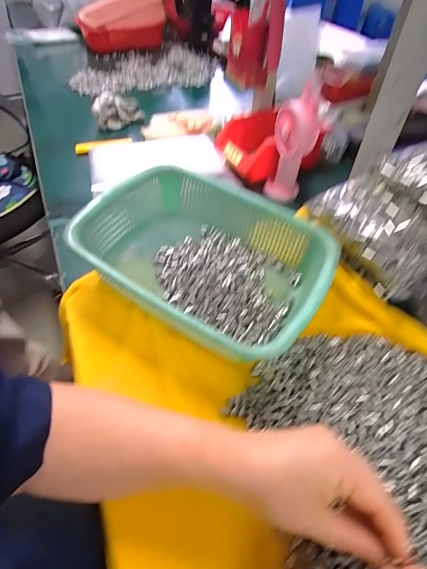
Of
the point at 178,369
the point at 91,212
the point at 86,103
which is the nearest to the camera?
the point at 178,369

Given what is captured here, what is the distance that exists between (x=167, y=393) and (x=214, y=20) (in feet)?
4.313

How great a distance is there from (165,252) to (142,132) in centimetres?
40.0

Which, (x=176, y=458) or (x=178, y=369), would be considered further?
(x=178, y=369)

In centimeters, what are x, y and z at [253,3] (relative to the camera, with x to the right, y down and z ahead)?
(6.4, -44.3, 53.0)

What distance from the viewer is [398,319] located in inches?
16.17

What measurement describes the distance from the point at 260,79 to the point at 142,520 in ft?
2.190

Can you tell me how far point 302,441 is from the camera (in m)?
0.235

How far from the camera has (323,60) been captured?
827 mm

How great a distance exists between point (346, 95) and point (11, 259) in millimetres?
1341

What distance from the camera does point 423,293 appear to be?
1.394 ft

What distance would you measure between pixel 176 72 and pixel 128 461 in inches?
44.23

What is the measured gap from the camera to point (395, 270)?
37.0 centimetres

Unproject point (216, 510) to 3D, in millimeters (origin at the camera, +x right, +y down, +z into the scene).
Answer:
(2, 187, 273)

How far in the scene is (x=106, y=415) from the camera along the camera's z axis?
26.3 cm

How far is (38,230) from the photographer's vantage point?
1.466 metres

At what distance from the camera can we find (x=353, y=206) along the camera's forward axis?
411 millimetres

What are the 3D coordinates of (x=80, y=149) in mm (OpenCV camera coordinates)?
(-270, -275, 681)

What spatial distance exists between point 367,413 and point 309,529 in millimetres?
145

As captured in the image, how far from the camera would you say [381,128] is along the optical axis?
1.402 feet

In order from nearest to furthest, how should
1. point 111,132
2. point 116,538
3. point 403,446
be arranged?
point 116,538 < point 403,446 < point 111,132

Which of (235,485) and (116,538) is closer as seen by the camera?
(235,485)
